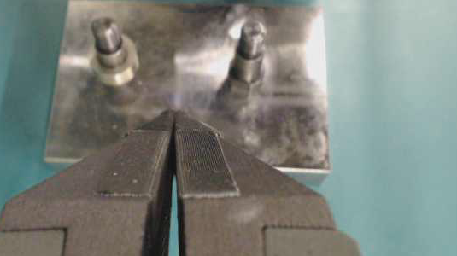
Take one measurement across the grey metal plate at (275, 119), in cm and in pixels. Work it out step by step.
True size: about 14.6 cm
Edges: (57, 79), (326, 90)
Apparent size = sqrt((326 - 57)^2 + (90 - 79)^2) = 269 px
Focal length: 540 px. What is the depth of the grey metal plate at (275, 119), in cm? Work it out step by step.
Depth = focal length * true size / apparent size = 540 * 14.6 / 269 = 29.3 cm
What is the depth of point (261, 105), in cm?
28.9
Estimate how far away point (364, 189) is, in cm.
29.3
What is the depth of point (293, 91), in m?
0.29
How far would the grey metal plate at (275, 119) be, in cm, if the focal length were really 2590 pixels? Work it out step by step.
Depth = focal length * true size / apparent size = 2590 * 14.6 / 269 = 140.6 cm
